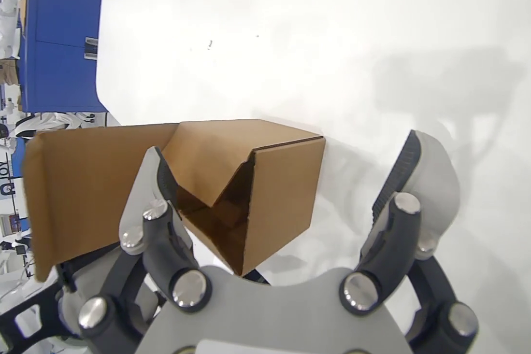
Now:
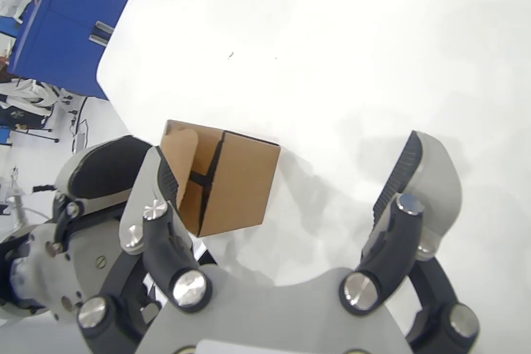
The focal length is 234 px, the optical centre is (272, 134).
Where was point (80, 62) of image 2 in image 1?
[84, 82]
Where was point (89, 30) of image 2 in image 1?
[81, 49]
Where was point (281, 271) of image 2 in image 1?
[320, 265]
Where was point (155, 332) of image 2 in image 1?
on the gripper
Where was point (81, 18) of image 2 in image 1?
[70, 39]
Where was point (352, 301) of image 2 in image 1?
on the gripper
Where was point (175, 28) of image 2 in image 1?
[151, 25]
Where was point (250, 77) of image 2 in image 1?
[238, 59]
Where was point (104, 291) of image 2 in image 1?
on the gripper
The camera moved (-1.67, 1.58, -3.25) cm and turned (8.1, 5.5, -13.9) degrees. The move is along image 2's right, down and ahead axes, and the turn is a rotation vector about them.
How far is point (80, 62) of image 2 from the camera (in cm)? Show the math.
In image 1: (84, 82)
Lens distortion: too large to triangulate
Depth ~ 102.2 cm
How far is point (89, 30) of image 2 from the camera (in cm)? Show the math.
In image 1: (81, 49)
Lens distortion: too large to triangulate
Depth ~ 99.4 cm
